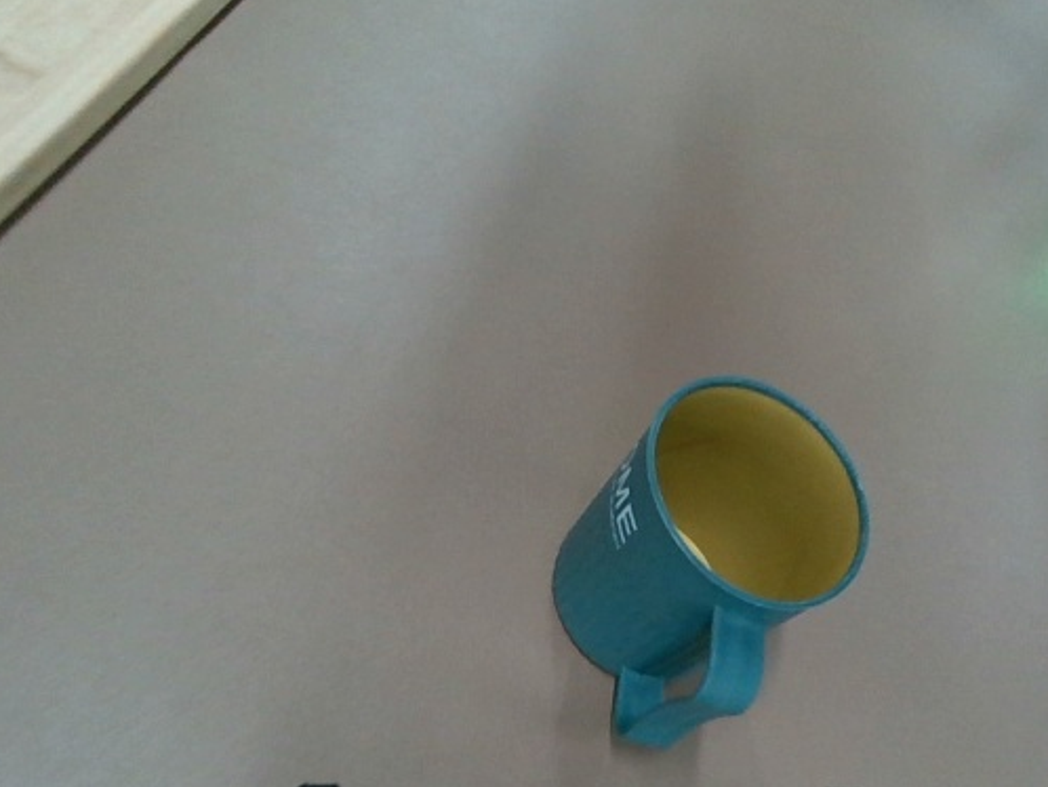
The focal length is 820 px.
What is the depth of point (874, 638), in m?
0.37
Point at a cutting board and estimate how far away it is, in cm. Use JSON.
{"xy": [51, 55], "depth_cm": 31.3}
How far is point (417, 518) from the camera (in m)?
0.31
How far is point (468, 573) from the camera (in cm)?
30.4
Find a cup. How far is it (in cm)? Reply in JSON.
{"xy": [724, 529], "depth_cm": 31.0}
